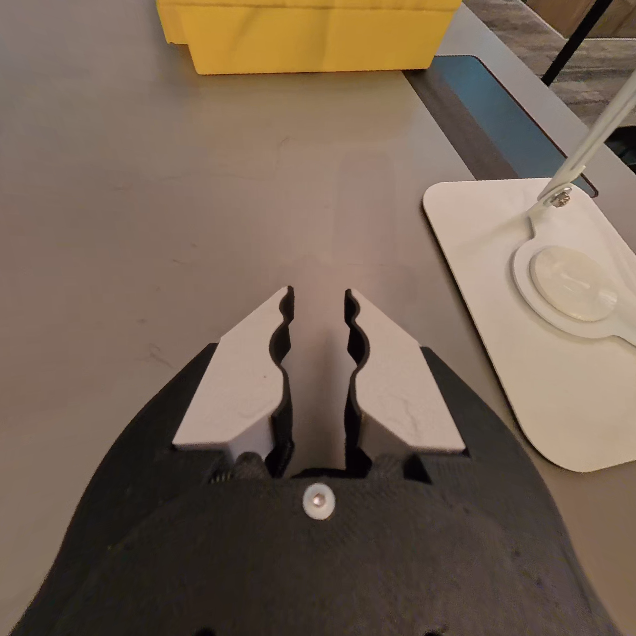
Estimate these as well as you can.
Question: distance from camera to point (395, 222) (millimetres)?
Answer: About 218 mm.

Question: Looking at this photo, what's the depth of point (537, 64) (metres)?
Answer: About 1.864 m.

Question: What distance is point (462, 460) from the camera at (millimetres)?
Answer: About 60 mm.

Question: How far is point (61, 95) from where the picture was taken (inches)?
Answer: About 9.5 in.

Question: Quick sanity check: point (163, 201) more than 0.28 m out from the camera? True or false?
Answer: False.

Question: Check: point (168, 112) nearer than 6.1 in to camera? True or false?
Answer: False.

